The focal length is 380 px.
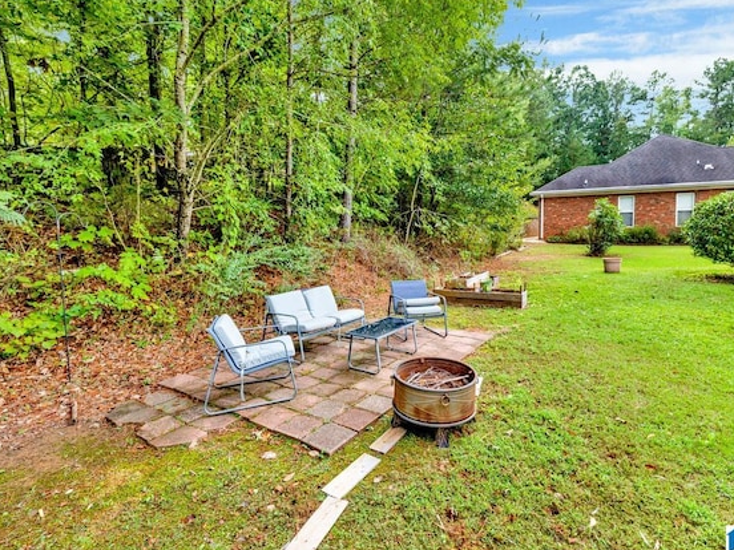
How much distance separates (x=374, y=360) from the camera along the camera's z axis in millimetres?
4499

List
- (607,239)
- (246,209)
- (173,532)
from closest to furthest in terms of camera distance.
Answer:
1. (173,532)
2. (246,209)
3. (607,239)

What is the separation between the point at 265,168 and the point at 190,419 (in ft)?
14.9

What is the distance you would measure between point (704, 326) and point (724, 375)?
76.3 inches

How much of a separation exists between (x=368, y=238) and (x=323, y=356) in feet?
15.2

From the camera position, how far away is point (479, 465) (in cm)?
251

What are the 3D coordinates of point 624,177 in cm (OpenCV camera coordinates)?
(1251, -474, 1778)

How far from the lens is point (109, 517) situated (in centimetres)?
224

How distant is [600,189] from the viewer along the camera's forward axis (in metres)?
17.6

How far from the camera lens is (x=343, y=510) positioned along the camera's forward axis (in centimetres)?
218

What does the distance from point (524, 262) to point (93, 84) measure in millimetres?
11563

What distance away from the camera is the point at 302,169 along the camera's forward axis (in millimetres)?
6691

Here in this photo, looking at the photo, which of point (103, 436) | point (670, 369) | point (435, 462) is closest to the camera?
point (435, 462)

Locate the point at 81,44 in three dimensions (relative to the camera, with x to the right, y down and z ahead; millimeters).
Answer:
(-3562, -2896, 4946)

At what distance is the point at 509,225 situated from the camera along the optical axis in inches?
462

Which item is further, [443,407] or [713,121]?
[713,121]

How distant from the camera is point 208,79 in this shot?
5324 millimetres

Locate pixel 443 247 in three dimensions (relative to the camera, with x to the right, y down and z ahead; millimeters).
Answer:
(2241, -793, 10905)

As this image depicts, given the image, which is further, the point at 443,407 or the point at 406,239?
the point at 406,239

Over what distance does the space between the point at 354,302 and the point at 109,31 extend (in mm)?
5092

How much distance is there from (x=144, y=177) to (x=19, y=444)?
15.4ft

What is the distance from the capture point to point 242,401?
11.7ft

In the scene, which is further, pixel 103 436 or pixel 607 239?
pixel 607 239
